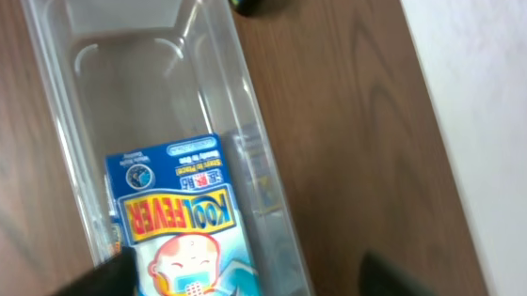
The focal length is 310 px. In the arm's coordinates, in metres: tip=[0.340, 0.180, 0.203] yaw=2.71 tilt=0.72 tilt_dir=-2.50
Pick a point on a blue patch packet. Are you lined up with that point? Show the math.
Blue patch packet: pixel (174, 213)
Where the gripper would land if it went straight down: (166, 238)
Error right in the image ≈ 0.006 m
Error up in the image ≈ 0.020 m
Image right, in the arm's axes = (cos(yaw), sin(yaw)) = (cos(2.71), sin(2.71)) = (-0.908, 0.418)
Image up, in the arm's axes = (-sin(yaw), cos(yaw)) = (-0.418, -0.908)
Move = error right * image right + error up * image up = 0.006 * (-0.908, 0.418) + 0.020 * (-0.418, -0.908) = (-0.014, -0.016) m
New position = tip + move = (0.340, 0.180) + (-0.014, -0.016) = (0.326, 0.164) m
Length of the move = sqrt((-0.014)^2 + (-0.016)^2) = 0.021 m
Lined up (within 0.02 m)? 0.021 >= 0.02, so no
